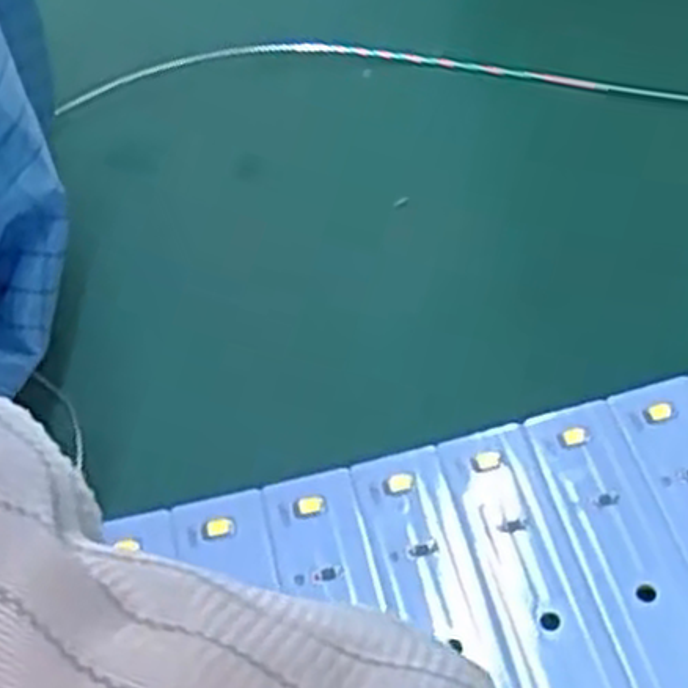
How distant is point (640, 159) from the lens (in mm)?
271

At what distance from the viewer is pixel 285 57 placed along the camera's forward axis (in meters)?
0.28

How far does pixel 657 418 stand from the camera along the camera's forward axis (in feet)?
0.65

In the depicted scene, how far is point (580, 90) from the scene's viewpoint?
0.27 metres
